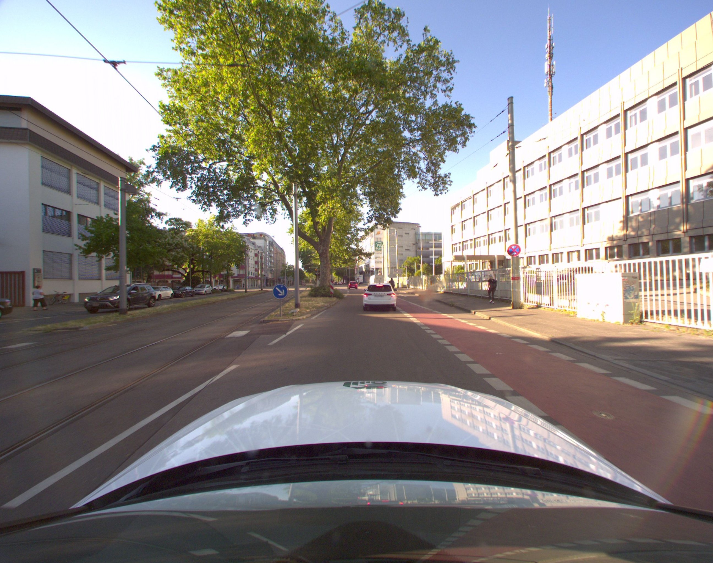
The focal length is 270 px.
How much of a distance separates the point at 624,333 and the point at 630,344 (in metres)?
1.23

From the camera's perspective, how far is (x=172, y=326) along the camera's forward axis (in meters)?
9.69

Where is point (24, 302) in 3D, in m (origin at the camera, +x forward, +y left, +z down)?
(19.89, 25.15, 1.68)

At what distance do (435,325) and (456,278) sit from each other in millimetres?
16672

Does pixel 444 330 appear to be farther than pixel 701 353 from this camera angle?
Yes

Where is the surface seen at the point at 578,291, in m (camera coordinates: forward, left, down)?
(9.55, -7.75, 0.41)

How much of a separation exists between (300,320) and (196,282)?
46803 millimetres

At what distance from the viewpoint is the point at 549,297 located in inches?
498

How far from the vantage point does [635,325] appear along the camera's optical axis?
7588mm

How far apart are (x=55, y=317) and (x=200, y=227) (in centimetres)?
3368

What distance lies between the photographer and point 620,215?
3025 centimetres

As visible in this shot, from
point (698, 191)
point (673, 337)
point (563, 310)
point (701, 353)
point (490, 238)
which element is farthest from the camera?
point (490, 238)

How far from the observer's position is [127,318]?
11.6 meters

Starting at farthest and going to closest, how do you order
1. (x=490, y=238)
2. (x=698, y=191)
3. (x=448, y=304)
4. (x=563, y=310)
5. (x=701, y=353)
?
(x=490, y=238)
(x=698, y=191)
(x=448, y=304)
(x=563, y=310)
(x=701, y=353)

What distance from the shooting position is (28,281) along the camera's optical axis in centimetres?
2013

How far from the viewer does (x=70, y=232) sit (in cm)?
2380

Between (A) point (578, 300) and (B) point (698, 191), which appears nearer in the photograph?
(A) point (578, 300)

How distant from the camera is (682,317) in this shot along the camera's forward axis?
23.9ft

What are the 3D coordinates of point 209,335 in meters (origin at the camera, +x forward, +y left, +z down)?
(7.89, 4.51, 1.62)

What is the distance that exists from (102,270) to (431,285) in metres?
35.5

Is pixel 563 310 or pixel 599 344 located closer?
pixel 599 344

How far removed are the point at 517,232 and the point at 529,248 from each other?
14.2 feet

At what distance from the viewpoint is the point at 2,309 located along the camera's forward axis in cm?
1340
